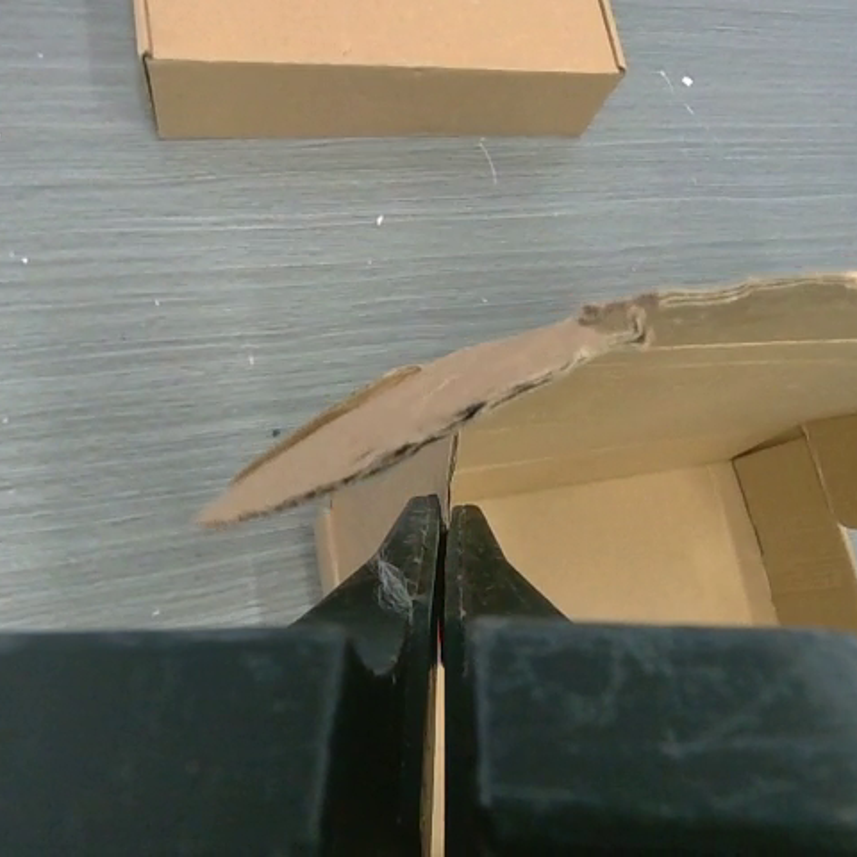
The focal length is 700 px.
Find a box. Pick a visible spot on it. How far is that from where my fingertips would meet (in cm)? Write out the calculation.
Where the fingertips would meet: at (435, 511), depth ≈ 14.9 cm
Box: at (236, 66), depth ≈ 33.7 cm
Forward = object depth − fingertip depth = 33.7 − 14.9 = 18.8 cm
Right of the fingertips ≈ -9.9 cm
Down from the fingertips ≈ -19.4 cm
Total distance = √(forward² + right² + down²) = √(18.8² + (-9.9)² + (-19.4)²) = 28.8 cm
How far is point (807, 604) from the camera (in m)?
0.378
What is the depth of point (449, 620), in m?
0.086
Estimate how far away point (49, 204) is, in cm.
35.6
